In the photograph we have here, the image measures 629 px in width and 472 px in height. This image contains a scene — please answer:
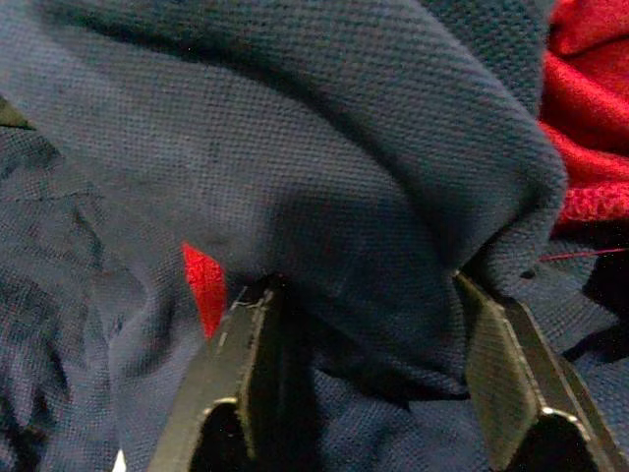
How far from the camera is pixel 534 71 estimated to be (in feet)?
0.236

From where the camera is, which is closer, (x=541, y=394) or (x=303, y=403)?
(x=541, y=394)

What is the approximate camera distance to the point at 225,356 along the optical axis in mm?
72

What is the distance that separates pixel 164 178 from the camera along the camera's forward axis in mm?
83

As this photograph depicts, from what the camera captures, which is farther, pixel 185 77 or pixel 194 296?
pixel 194 296

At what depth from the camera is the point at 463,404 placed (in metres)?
0.099

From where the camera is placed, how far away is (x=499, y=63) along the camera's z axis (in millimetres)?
71

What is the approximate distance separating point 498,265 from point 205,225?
0.210 feet

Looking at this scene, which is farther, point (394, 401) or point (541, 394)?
point (394, 401)

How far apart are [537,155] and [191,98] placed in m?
0.063

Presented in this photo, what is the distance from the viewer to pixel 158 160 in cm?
8.1

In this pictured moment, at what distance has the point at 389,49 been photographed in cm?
6.9

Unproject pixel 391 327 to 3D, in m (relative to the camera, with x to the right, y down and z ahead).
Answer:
(0.017, 0.022, 0.094)

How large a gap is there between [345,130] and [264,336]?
4.2 centimetres

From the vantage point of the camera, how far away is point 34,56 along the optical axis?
3.00 inches

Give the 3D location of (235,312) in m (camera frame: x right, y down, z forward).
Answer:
(-0.017, 0.016, 0.082)

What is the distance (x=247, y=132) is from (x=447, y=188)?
42mm

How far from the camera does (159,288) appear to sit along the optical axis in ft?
0.376

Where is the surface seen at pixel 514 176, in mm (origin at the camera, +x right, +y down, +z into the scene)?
(36, -11, 74)

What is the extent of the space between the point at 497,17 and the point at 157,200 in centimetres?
7.4
